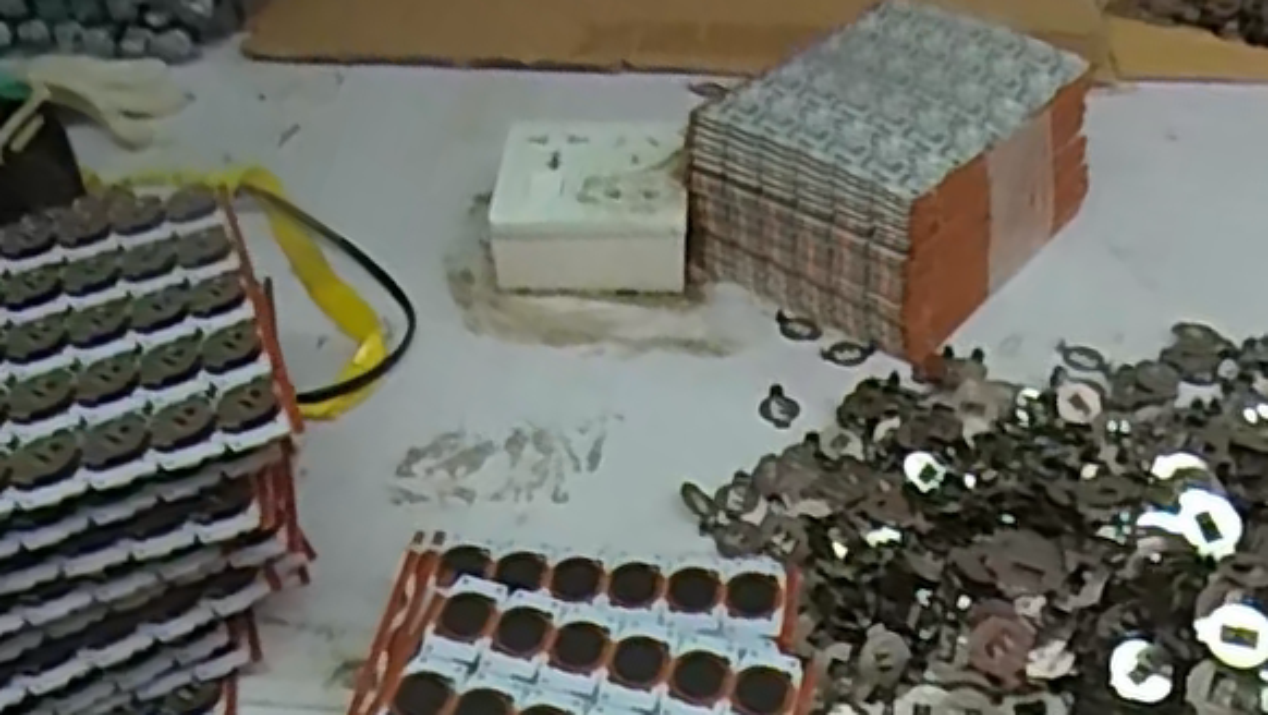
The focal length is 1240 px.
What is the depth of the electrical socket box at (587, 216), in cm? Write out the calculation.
Edges: (489, 206), (687, 206)
Actual size ~ 9.3 cm
Size in pixels = 687 - 489 = 198 px
Distance = focal length * actual size / size in pixels = 1240 * 9.3 / 198 = 58.2 cm
